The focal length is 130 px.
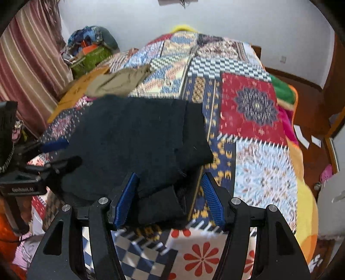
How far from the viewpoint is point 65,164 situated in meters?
0.12

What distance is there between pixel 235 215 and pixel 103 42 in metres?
1.96

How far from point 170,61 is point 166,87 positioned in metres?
0.28

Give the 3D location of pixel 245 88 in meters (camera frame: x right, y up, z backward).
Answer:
(0.191, 0.138, -0.275)

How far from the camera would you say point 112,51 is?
142.7 centimetres

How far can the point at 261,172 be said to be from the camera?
17.0cm

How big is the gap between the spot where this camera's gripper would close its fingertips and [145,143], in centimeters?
4.9

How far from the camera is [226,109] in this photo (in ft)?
0.84

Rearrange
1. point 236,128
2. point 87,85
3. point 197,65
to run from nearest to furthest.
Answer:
point 236,128, point 197,65, point 87,85

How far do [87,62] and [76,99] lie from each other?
1.02m

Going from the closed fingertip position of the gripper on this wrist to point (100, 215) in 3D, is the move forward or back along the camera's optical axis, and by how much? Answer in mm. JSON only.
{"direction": "back", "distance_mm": 69}

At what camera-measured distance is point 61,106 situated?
2.105 feet

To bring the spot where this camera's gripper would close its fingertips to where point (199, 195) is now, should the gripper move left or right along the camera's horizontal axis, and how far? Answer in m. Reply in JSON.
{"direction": "right", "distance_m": 0.036}

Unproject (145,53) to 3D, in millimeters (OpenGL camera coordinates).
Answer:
(-127, 480, -585)

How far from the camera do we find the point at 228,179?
17.3 cm

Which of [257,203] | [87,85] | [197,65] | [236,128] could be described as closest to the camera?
[257,203]

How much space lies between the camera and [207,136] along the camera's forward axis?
0.776ft

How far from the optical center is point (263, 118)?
23.6 cm

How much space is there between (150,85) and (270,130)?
1.055 ft

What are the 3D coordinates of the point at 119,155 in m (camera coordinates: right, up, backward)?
(-0.057, -0.014, -0.145)

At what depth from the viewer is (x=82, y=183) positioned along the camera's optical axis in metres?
0.13

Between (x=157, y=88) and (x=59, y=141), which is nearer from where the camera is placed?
(x=59, y=141)

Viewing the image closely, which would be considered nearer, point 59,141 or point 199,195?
point 199,195

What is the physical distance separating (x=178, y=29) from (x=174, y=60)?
108.2 cm

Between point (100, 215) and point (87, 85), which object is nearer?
point (100, 215)

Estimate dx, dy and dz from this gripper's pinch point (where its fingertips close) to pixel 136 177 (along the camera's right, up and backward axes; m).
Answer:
(-0.029, 0.007, 0.017)

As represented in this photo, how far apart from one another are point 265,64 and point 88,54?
7.055 ft
